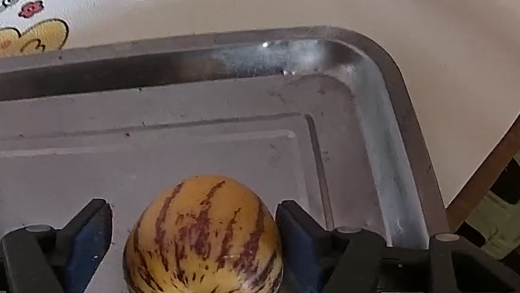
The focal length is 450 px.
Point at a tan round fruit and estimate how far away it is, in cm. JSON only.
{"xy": [203, 254], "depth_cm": 11.4}
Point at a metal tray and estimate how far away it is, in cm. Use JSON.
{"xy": [303, 114], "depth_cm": 20.8}
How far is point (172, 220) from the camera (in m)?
0.121
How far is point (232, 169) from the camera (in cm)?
19.7
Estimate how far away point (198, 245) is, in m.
0.115
